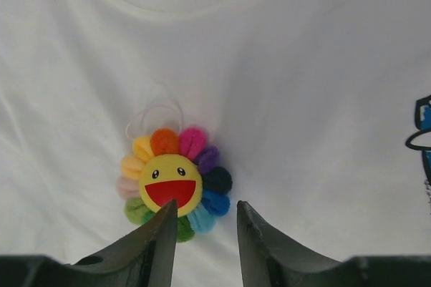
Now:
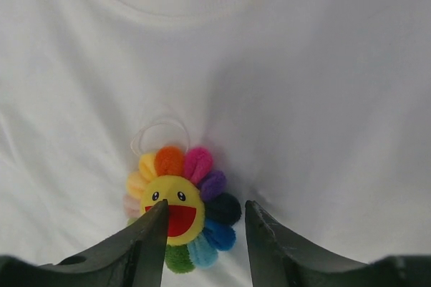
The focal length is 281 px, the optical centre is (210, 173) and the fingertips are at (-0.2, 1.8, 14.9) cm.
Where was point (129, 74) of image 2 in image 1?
[129, 63]
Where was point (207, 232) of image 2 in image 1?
[205, 202]
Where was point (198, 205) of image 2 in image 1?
[197, 178]
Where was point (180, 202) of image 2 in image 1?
[180, 177]
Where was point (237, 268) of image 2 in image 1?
[232, 235]
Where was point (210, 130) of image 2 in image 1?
[204, 112]
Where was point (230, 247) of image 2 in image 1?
[226, 212]
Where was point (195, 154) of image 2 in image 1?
[190, 134]
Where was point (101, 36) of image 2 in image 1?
[105, 30]
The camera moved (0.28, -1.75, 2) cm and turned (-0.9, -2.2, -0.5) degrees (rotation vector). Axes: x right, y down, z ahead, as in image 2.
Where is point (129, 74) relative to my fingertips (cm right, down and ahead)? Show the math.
Match in image 1: (129, 63)
Lens distortion: small
Without the rotation = (129, 63) rotated by (0.9, 2.2, 0.5) degrees = (141, 58)
Parallax in y = 58 − 74 = -16 px
Pixels from centre = 58 − 173 = -115 px
Depth = (focal length × move down − pixels from centre × move ahead) / parallax = (281 × (-1.75) − (-115) × 2) / (-16) = (-491.75 − (-230)) / (-16) = -261.75 / (-16) = 16.4 cm
Right of the camera = (x − centre x) × depth / focal length = (129 − 210) × 16.4 / 281 = -4.7 cm
Down from the camera = (y − centre y) × depth / focal length = (74 − 173) × 16.4 / 281 = -5.8 cm
Offset = (right, down, depth) − fingertips = (-4.7, -5.8, 16.4) − (-0.2, 1.8, 14.9) = (-4.5, -7.6, 1.5) cm
Would closing now pinch that exact spot? no
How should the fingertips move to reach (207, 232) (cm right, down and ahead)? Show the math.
Match in image 1: (205, 202)
Lens distortion: small
Without the rotation = (205, 202) rotated by (0.9, 2.2, 0.5) degrees = (216, 198)
Parallax in y = 198 − 232 = -34 px
Pixels from centre = 198 − 173 = 25 px
Depth = (focal length × move down − pixels from centre × move ahead) / parallax = (281 × (-1.75) − 25 × 2) / (-34) = (-491.75 − 50) / (-34) = -541.75 / (-34) = 15.9 cm
Right of the camera = (x − centre x) × depth / focal length = (207 − 210) × 15.9 / 281 = -0.2 cm
Down from the camera = (y − centre y) × depth / focal length = (232 − 173) × 15.9 / 281 = 3.3 cm
Offset = (right, down, depth) − fingertips = (-0.2, 3.3, 15.9) − (-0.2, 1.8, 14.9) = (0.0, 1.5, 1.0) cm
Would closing now pinch that exact spot? maybe
